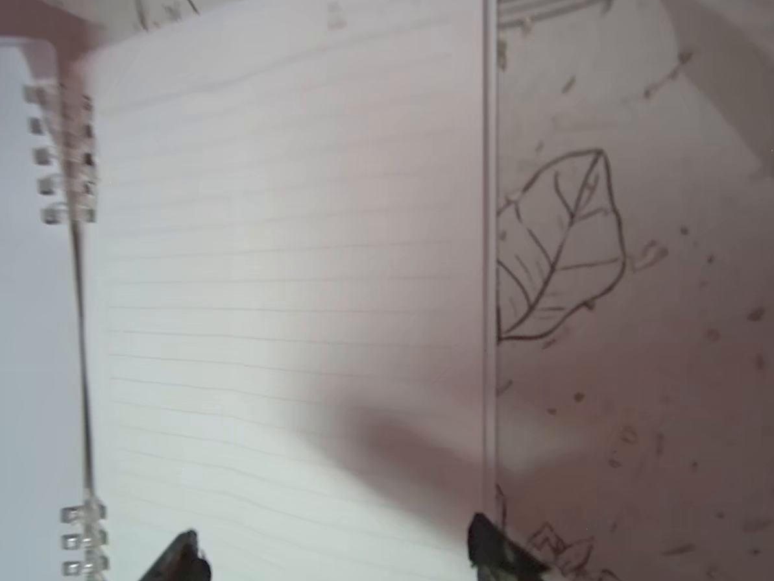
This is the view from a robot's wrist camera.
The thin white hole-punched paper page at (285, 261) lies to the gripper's left.
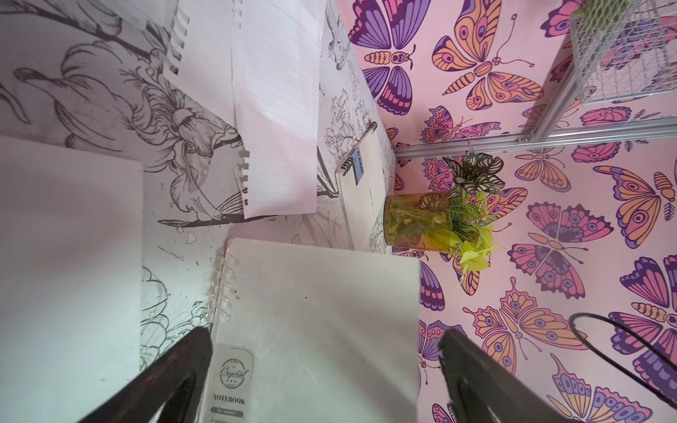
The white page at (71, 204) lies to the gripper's left.
